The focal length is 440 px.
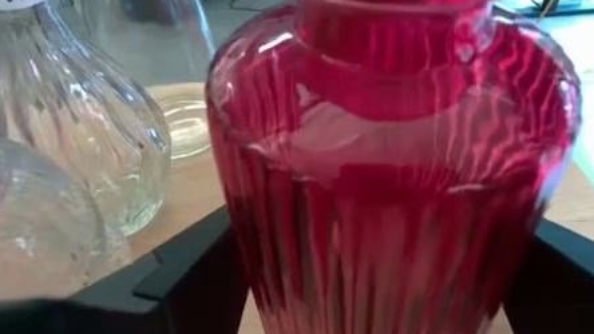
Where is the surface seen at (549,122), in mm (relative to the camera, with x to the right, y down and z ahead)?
(36, -6, 59)

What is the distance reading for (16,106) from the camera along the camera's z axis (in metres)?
0.14

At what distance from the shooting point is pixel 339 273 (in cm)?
6.5

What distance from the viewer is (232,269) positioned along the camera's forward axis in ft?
0.23

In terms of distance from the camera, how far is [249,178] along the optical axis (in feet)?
0.21

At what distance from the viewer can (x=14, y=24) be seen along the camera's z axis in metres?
0.12

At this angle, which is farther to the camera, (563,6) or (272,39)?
(563,6)

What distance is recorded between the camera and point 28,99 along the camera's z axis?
137mm

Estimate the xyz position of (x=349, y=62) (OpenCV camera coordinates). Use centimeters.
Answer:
(0.8, -1.5, 6.0)

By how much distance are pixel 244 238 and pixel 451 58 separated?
4.6 cm

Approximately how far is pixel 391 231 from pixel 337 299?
1.7 centimetres

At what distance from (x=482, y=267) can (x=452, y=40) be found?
0.04 meters

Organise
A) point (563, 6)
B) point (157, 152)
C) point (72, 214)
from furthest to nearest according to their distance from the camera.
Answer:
point (563, 6)
point (157, 152)
point (72, 214)

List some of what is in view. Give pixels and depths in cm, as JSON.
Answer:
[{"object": "red ribbed vase", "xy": [389, 155], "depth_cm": 5.6}]

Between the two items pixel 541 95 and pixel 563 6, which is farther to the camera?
pixel 563 6

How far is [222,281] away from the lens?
67mm

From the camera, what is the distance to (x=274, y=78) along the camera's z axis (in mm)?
65
